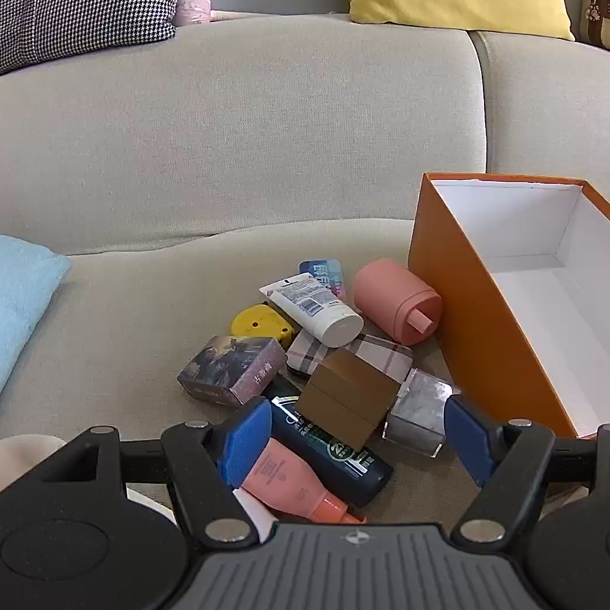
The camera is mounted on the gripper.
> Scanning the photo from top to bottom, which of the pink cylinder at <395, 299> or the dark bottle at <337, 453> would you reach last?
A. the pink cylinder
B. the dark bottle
B
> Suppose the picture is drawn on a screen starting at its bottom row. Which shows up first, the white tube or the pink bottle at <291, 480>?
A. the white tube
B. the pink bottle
B
